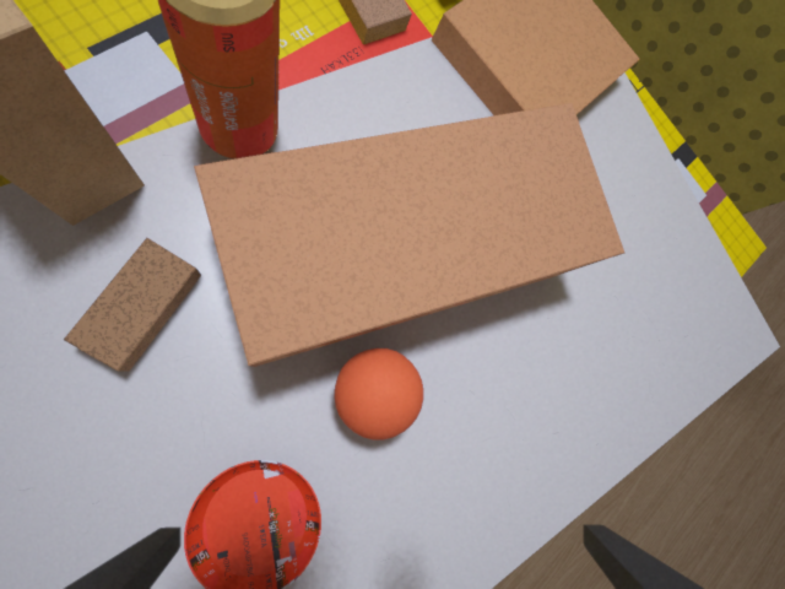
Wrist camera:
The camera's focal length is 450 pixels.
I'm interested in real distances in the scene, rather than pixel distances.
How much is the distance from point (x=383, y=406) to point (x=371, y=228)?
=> 10.0 centimetres
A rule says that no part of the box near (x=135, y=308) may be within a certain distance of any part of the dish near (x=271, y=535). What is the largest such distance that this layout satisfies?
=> 8.2 centimetres
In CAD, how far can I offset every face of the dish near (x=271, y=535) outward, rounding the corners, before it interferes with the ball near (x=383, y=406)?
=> 4.0 centimetres
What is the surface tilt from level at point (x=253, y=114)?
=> 90 degrees
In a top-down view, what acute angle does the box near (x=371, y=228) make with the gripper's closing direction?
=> 18 degrees
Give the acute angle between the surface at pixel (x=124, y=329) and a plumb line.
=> 90 degrees
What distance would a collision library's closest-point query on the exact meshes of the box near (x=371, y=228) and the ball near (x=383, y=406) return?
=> 1.1 centimetres
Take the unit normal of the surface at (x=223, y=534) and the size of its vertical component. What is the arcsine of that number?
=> 90 degrees
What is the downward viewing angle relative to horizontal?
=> 73 degrees
